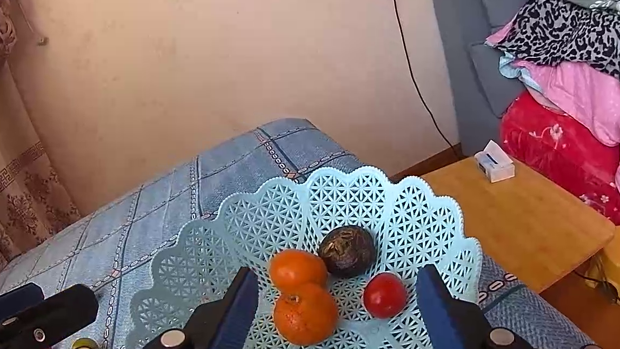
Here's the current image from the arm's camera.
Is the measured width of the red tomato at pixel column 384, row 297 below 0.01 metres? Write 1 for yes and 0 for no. 0
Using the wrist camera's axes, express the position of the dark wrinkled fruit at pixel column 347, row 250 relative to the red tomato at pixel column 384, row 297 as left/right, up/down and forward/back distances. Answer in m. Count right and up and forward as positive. [-0.020, 0.021, 0.039]
